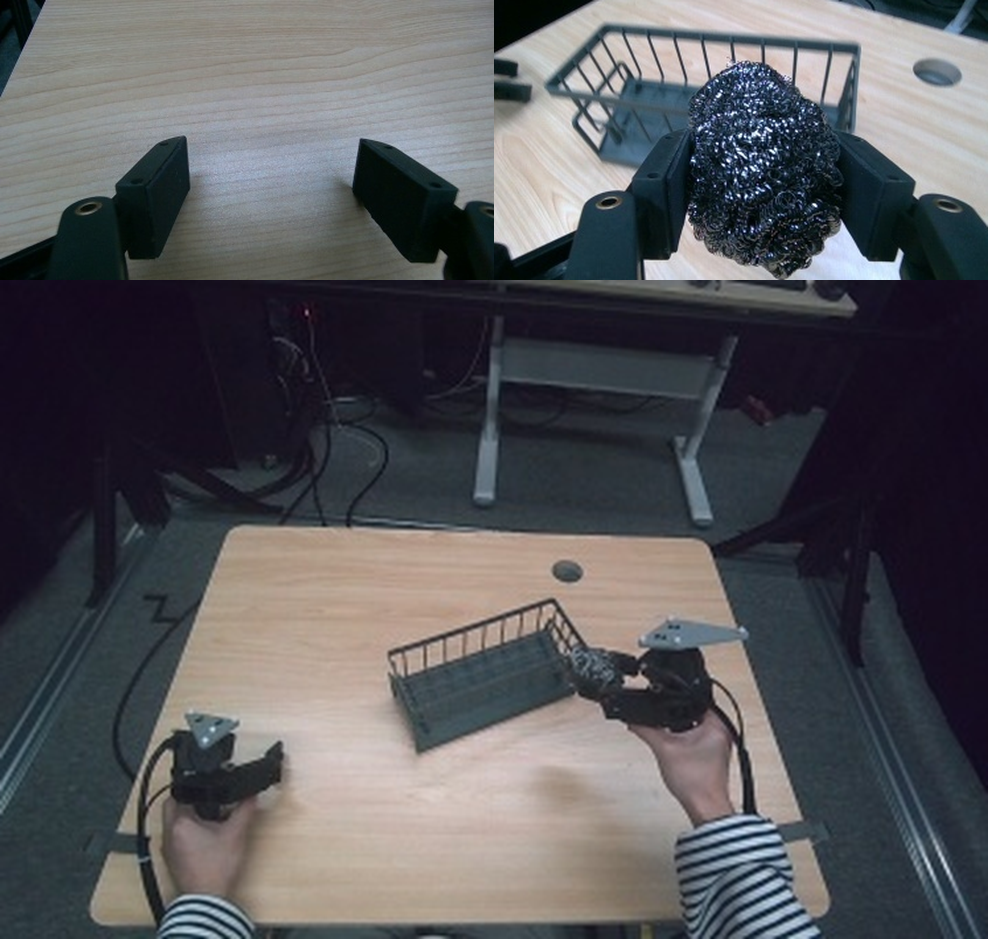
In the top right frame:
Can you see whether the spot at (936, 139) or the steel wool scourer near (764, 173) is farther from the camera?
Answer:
the spot at (936, 139)
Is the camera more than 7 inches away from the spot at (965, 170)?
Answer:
yes
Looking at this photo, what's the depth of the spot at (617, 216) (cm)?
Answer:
6.2 centimeters
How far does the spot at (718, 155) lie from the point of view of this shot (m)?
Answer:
0.084 meters
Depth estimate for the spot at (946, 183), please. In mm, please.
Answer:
249 millimeters
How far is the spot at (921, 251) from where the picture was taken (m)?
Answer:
0.065 meters
